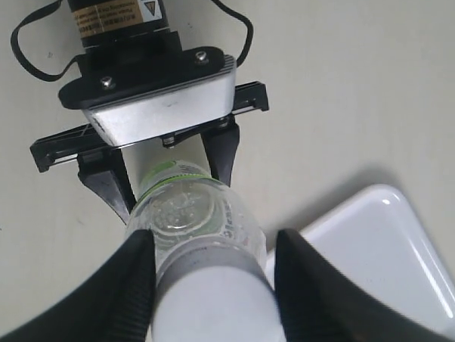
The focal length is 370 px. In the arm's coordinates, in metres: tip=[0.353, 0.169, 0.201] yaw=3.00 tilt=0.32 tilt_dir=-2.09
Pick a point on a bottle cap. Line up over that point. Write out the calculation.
Bottle cap: at (213, 304)
Spot straight below the gripper: (216, 258)
Error right in the picture: about -0.004 m
Error up in the picture: about -0.005 m
Picture right, in the arm's axes = (cos(yaw), sin(yaw)) = (cos(3.00), sin(3.00)) = (-0.990, 0.141)
Picture up, in the arm's axes = (-sin(yaw), cos(yaw)) = (-0.141, -0.990)
Move = error right * picture right + error up * picture up = -0.004 * (-0.990, 0.141) + (-0.005) * (-0.141, -0.990) = (0.005, 0.004) m
New position = tip + move = (0.353, 0.169) + (0.005, 0.004) = (0.358, 0.173) m
Distance to move = sqrt(0.005^2 + 0.004^2) = 0.006 m
Already lined up (within 0.02 m)? 0.006 < 0.02, so yes
